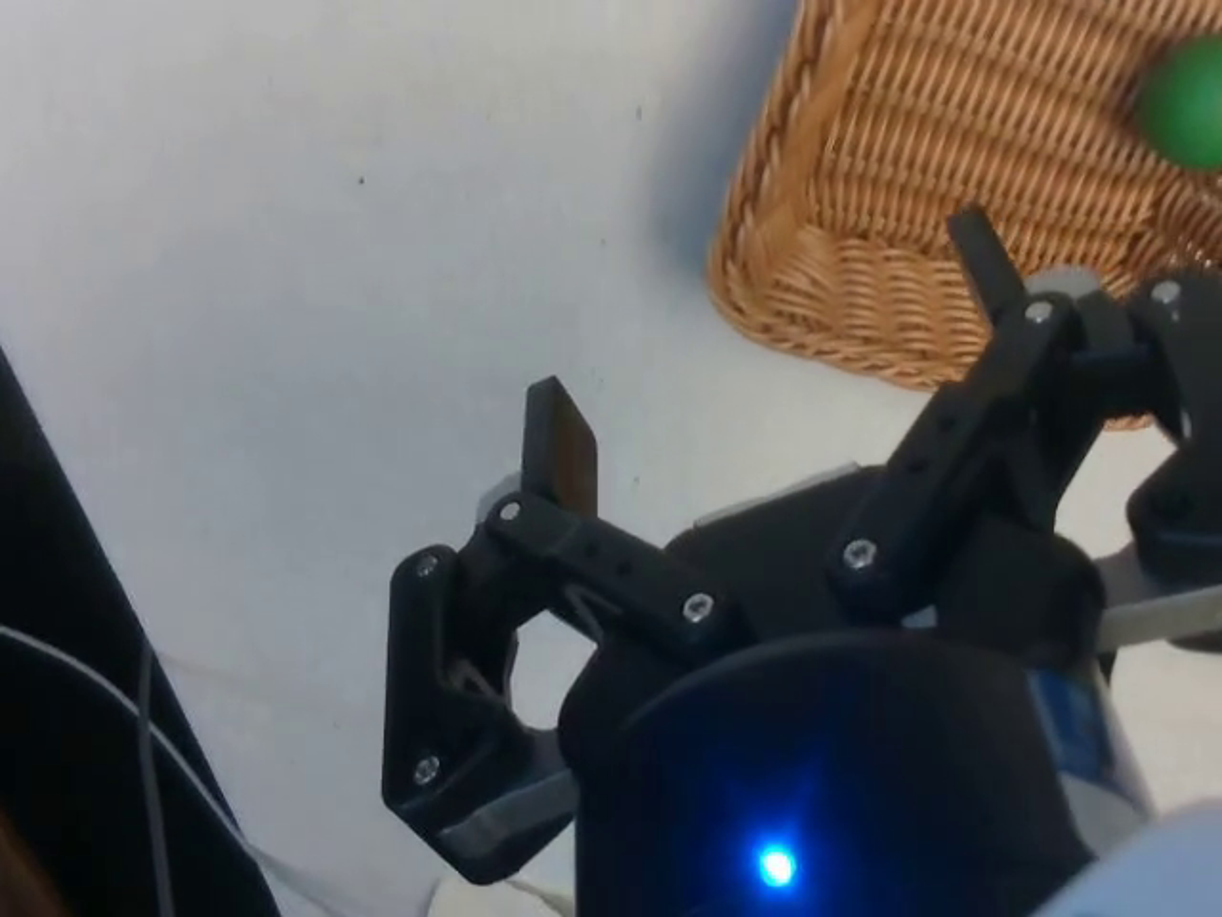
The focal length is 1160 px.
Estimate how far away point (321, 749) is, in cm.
71.9
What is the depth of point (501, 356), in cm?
51.5
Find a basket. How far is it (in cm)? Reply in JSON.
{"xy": [917, 191], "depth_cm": 43.9}
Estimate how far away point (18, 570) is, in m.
0.668
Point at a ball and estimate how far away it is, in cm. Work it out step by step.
Position in the image: (1188, 92)
Edge pixels: (1179, 46), (1179, 165)
Span in the image = 165 - 46 = 119 px
Physical span ≈ 3.8 cm
Depth = focal length * physical span / span in the image = 1160 * 3.8 / 119 = 37.0 cm
